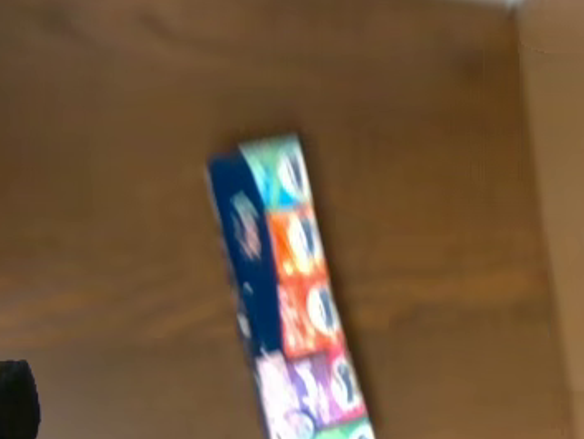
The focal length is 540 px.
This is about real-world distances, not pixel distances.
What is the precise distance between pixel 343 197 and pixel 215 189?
125 millimetres

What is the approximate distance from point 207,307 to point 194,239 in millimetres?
56

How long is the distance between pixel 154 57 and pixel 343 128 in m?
0.176

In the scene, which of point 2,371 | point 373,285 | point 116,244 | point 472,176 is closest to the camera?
point 2,371

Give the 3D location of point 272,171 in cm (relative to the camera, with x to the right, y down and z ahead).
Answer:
(-1.4, -3.6, 40.6)

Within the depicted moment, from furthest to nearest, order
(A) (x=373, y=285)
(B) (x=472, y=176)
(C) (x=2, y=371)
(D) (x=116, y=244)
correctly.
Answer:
(B) (x=472, y=176) > (A) (x=373, y=285) > (D) (x=116, y=244) > (C) (x=2, y=371)

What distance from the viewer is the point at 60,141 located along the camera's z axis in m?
0.440

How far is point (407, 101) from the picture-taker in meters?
0.510

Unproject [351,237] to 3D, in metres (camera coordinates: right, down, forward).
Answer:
(0.053, 0.016, 0.469)

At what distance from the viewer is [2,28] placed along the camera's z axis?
17.70 inches

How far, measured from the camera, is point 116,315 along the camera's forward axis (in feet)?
1.379

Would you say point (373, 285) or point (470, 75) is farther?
point (470, 75)

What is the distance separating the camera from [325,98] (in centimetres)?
49.3

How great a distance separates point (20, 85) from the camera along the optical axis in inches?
17.45

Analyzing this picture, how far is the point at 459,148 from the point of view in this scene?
0.510m

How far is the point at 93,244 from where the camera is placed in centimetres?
42.8

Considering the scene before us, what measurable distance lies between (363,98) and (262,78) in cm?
9.6

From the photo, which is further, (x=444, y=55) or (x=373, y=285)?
(x=444, y=55)

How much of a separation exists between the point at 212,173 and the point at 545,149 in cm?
33.2

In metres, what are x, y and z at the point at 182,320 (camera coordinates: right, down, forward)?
(-0.084, 0.079, 0.429)

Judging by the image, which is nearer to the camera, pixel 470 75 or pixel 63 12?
pixel 63 12

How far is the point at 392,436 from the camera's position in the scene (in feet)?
1.444

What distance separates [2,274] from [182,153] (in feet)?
0.531
